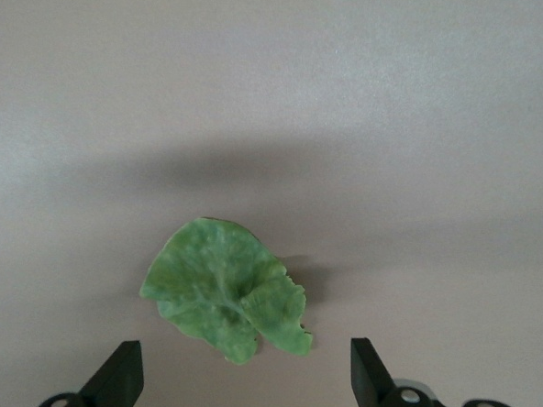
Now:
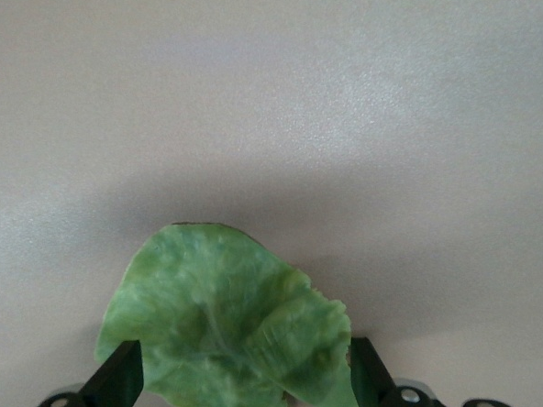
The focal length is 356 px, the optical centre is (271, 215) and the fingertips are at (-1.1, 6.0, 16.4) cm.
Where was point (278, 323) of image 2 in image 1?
[261, 293]
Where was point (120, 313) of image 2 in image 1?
[160, 269]
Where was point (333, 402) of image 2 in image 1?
[287, 345]
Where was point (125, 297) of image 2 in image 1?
[164, 259]
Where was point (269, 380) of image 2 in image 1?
[249, 325]
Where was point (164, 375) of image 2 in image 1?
[182, 312]
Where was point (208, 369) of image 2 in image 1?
[212, 313]
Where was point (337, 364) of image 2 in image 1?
[293, 323]
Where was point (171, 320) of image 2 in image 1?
[193, 279]
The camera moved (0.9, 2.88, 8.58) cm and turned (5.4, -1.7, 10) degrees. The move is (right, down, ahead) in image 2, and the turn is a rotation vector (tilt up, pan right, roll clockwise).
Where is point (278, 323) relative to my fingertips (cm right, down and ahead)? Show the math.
In image 1: (261, 293)
Lens distortion: small, but the parallax is too slight for a reliable depth
Depth by eye ≈ 15.1 cm
Right of the camera = (x - centre x) × depth / focal length = (278 - 271) × 15.1 / 356 = 0.3 cm
Down from the camera = (y - centre y) × depth / focal length = (323 - 215) × 15.1 / 356 = 4.6 cm
From the fingertips = (right, down, depth) - fingertips = (0.3, 4.6, 15.1) - (-1.1, 6.0, 16.4) = (1.4, -1.4, -1.3) cm
Would closing now pinch that exact spot? maybe
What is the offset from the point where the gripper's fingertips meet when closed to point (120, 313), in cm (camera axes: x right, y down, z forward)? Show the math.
In image 1: (160, 269)
Lens distortion: small
Without the rotation = (160, 269) rotated by (-5.4, 1.7, -10) degrees = (183, 321)
Shift in x = 183 - 120 = 63 px
Pixels from centre = 183 - 271 = -88 px
Depth = (focal length × move right - pixels from centre × move ahead) / shift = (356 × 0.9 - (-88) × 8.58) / 63 = (320.4 - (-755.04)) / 63 = 1075.44 / 63 = 17.1 cm
Right of the camera = (x - centre x) × depth / focal length = (120 - 271) × 17.1 / 356 = -7.3 cm
Down from the camera = (y - centre y) × depth / focal length = (313 - 215) × 17.1 / 356 = 4.7 cm
From the fingertips = (right, down, depth) - fingertips = (-7.3, 4.7, 17.1) - (-1.1, 6.0, 16.4) = (-6.2, -1.3, 0.7) cm
Would closing now pinch that exact spot? no
